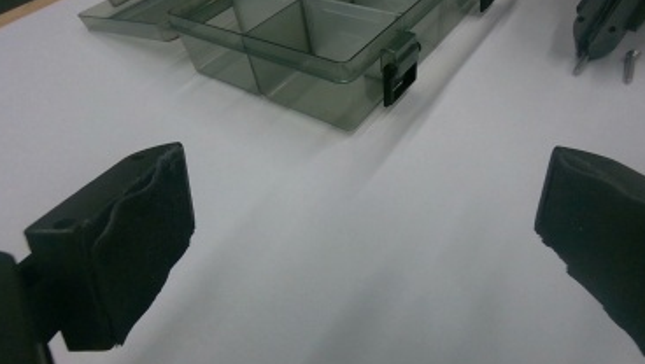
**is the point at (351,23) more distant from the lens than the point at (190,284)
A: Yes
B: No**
A

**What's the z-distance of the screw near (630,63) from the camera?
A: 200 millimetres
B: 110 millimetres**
A

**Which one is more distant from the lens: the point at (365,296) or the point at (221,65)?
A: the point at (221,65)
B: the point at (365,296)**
A

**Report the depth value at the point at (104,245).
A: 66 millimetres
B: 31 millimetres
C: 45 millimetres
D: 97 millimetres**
A

